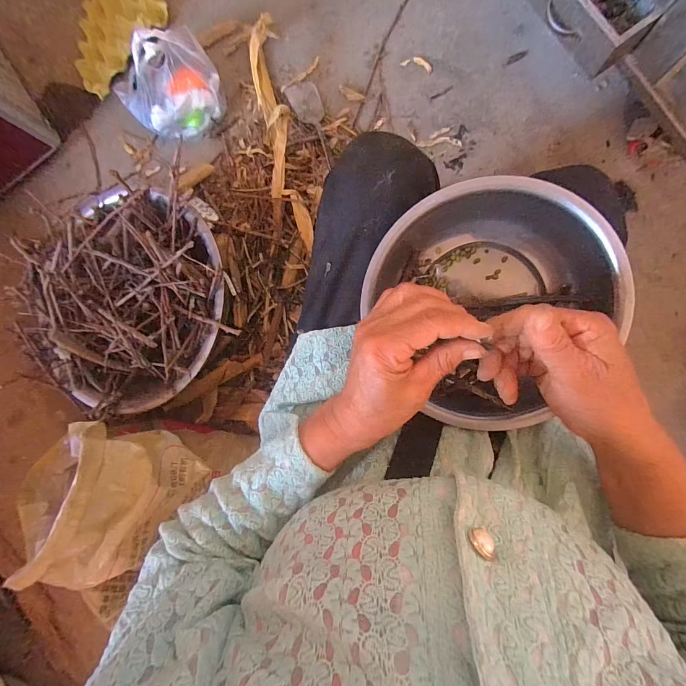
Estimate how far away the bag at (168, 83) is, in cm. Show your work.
Edge pixels: (111, 86), (221, 86)
True size ≈ 21.1 cm
Size in the image = 221 - 111 = 110 px
Focal length ≈ 350 px
Distance from the camera = focal length * true size / size in the image = 350 * 21.1 / 110 = 67.1 cm
